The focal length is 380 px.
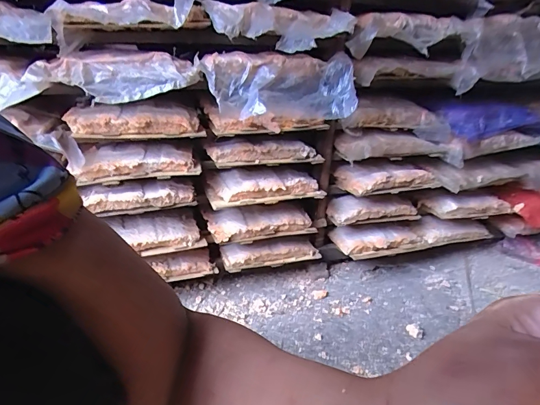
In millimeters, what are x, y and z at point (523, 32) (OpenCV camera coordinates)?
(474, -319, 705)

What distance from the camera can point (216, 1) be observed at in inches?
24.82

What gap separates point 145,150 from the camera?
73.0 centimetres

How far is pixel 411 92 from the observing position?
855 millimetres

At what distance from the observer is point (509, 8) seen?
0.70 metres

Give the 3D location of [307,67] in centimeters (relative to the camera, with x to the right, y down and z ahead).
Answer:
(7.0, -25.3, 70.9)

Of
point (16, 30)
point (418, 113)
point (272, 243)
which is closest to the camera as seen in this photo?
point (16, 30)

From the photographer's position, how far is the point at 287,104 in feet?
2.25

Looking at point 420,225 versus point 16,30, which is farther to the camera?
point 420,225

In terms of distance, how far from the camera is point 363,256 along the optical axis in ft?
3.02

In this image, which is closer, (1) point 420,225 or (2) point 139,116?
(2) point 139,116

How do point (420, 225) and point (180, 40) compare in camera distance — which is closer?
point (180, 40)

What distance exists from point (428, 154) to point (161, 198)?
23.13 inches

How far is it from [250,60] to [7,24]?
366 millimetres

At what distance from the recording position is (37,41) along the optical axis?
1.778 ft

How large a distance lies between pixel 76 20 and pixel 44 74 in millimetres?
99

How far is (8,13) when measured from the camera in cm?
55.2

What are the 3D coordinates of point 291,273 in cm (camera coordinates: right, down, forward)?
(5.5, 18.5, 98.2)

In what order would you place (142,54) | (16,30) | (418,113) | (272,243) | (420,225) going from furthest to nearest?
(420,225) > (272,243) > (418,113) > (142,54) > (16,30)

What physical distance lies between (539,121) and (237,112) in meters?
0.68

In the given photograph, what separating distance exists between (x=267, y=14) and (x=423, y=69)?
0.35 meters

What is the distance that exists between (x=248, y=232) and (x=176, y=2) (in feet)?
1.50

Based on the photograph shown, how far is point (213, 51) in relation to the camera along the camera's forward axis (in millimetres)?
684
